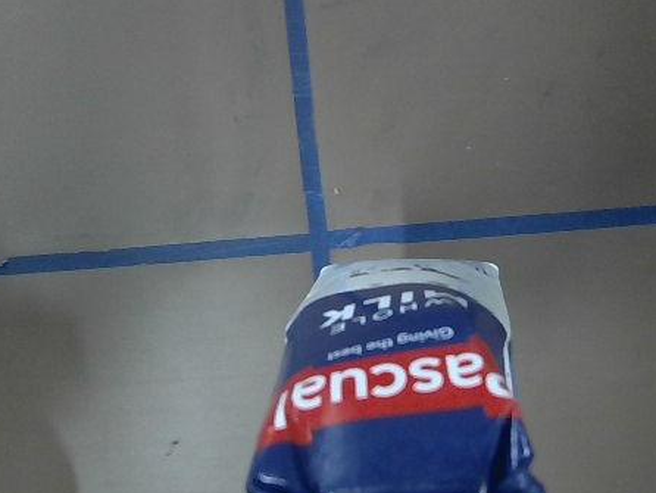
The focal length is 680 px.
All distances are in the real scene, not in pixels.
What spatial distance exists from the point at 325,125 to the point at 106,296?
0.501ft

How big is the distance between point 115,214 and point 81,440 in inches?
5.27

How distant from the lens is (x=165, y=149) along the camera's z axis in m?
0.367

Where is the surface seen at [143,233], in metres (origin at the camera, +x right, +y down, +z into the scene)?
(-0.100, -0.007, 0.374)

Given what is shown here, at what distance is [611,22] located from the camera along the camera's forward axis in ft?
1.123

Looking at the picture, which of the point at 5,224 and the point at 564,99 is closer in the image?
the point at 564,99

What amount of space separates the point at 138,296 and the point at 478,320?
253 mm

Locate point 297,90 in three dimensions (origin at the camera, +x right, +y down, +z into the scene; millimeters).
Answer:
(-16, -80, 358)

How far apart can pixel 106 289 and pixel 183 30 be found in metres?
0.145

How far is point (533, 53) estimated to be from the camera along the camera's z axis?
0.347 meters

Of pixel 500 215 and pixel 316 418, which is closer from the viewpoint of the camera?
pixel 316 418

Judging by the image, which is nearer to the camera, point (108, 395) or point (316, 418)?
point (316, 418)

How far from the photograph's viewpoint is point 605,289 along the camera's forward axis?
35.9 centimetres

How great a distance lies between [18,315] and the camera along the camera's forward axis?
0.386 meters

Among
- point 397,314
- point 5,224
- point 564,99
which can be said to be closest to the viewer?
point 397,314

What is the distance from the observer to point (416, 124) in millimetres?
356

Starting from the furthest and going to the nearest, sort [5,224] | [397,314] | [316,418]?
[5,224] > [397,314] > [316,418]

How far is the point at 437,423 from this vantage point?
13.8 centimetres

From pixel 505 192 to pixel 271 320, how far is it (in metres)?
0.142

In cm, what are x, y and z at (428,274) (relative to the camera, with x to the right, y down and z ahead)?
(2.8, 0.8, 19.2)

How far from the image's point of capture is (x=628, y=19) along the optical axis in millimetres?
341

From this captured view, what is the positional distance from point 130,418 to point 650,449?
291 mm

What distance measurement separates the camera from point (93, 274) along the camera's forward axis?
379mm
